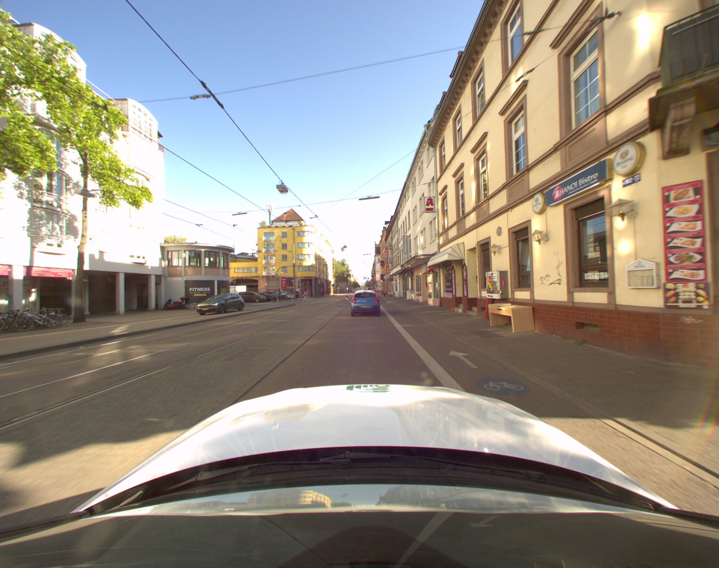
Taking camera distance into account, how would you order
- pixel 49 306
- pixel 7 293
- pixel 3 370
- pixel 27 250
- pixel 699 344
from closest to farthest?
1. pixel 699 344
2. pixel 3 370
3. pixel 27 250
4. pixel 7 293
5. pixel 49 306

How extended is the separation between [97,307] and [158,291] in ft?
20.6

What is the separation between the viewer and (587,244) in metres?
8.06

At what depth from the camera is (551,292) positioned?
759 cm

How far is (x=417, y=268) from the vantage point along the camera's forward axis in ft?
88.6

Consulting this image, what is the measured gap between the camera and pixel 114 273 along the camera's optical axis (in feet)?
82.0

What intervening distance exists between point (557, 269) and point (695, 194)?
3086 millimetres

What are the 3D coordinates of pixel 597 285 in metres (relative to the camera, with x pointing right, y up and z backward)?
(5.42, -0.07, -6.26)

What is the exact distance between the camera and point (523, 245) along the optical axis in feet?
31.4

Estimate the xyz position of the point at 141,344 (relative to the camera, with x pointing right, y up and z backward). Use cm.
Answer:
(-747, -205, -900)

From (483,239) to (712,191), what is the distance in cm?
743

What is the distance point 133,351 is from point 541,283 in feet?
39.4

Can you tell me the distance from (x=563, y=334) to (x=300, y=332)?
7.90 meters

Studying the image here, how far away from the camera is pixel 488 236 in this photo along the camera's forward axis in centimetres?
1136

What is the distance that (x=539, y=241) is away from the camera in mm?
7804

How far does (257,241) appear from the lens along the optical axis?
223 ft

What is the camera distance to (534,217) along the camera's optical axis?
26.9ft

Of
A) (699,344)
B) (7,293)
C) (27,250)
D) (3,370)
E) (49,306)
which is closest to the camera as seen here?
(699,344)

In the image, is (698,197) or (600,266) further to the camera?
(600,266)

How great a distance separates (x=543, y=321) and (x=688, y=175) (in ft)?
14.4

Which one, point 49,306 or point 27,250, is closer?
point 27,250

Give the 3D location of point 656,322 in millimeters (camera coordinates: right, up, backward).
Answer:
(5165, -692, -4756)

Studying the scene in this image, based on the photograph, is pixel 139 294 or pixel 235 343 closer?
pixel 235 343
